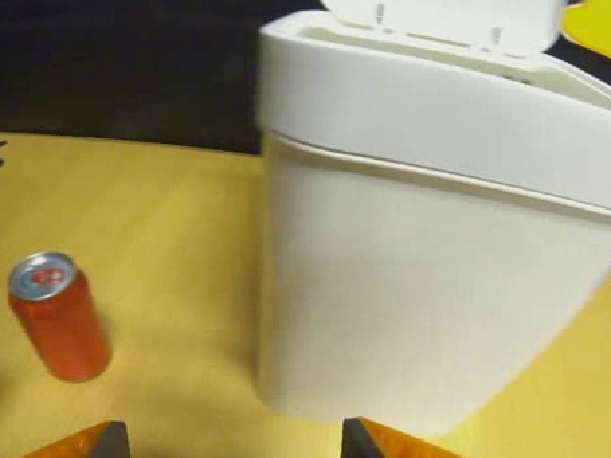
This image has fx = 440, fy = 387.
Taking the bin seen at 425,246 as the closer one, how much farther is pixel 325,394 (centimeters)? No need to be exact. Answer: 10
Is the can seen at 59,317 located more distant from the camera compared to pixel 44,195? Reply YES or NO. Answer: NO
Estimate depth: pixel 204,36. [centimeters] No need to be exact. Answer: 48
What's the range from the camera to pixel 540,93 (centimeters)? No need to be exact. Answer: 13
Pixel 361,239 and pixel 404,320: which one is nearer to the camera? Answer: pixel 361,239
